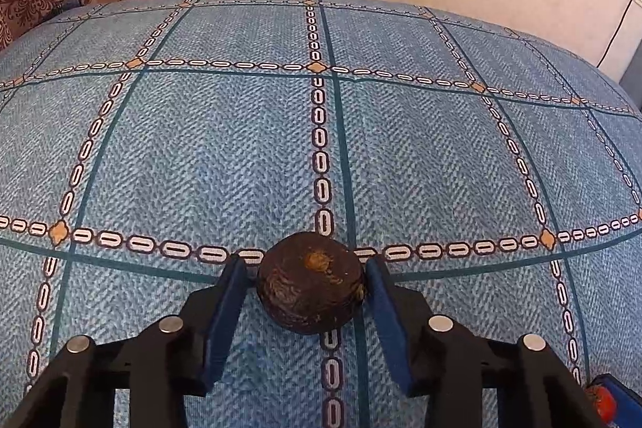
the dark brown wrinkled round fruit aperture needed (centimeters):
3.7
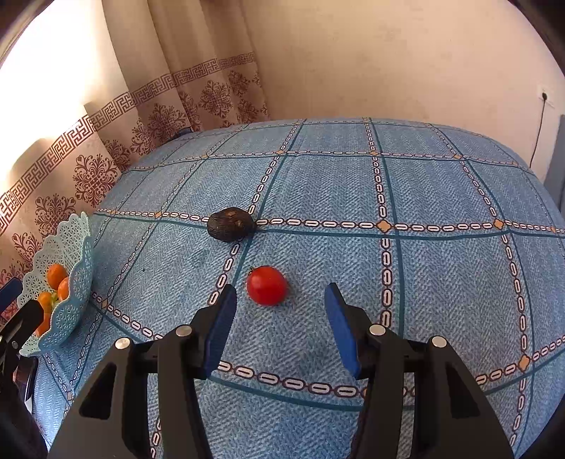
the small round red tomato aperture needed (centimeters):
2.7
